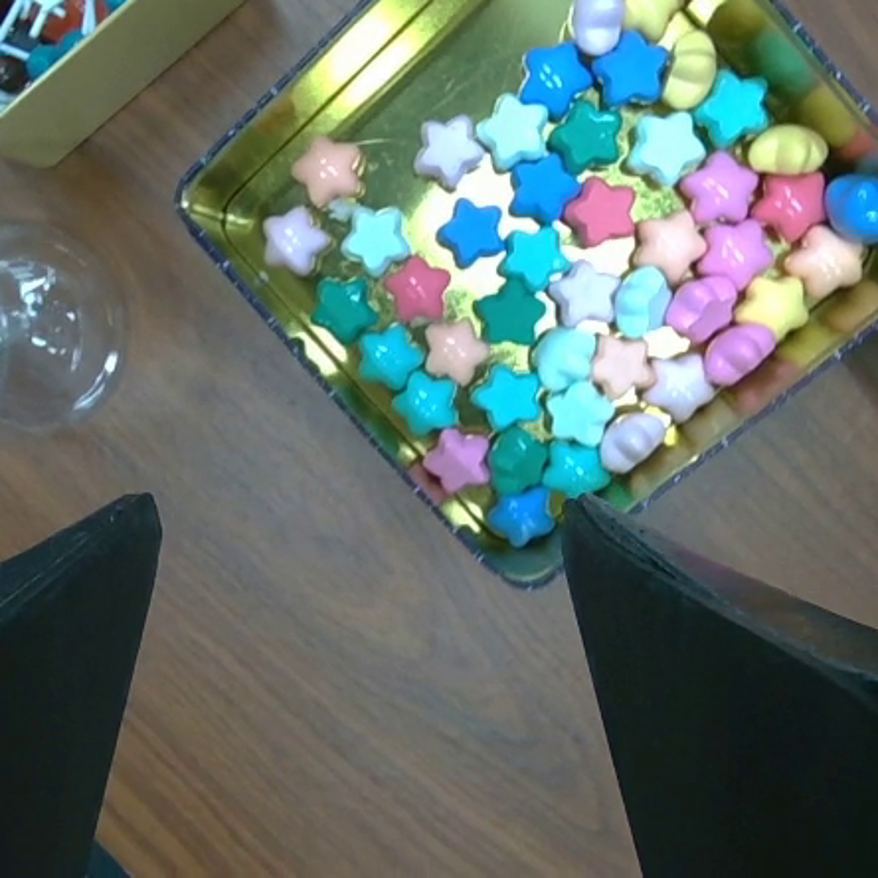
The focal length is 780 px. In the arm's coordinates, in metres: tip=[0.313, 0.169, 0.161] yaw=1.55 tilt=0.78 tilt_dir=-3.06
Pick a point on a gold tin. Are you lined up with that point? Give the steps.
Gold tin: pixel (434, 46)
Where the gripper would land if it went straight down: (391, 438)
Error right in the picture ≈ 0.011 m
Error up in the picture ≈ 0.133 m
Picture right, in the arm's axes = (cos(yaw), sin(yaw)) = (cos(1.55), sin(1.55)) = (0.021, 1.000)
Picture up, in the arm's axes = (-sin(yaw), cos(yaw)) = (-1.000, 0.021)
Move = error right * picture right + error up * picture up = 0.011 * (0.021, 1.000) + 0.133 * (-1.000, 0.021) = (-0.133, 0.014) m
New position = tip + move = (0.313, 0.169) + (-0.133, 0.014) = (0.180, 0.183) m
Length of the move = sqrt((-0.133)^2 + 0.014^2) = 0.134 m
Lined up (within 0.02 m)? 0.134 >= 0.02, so no
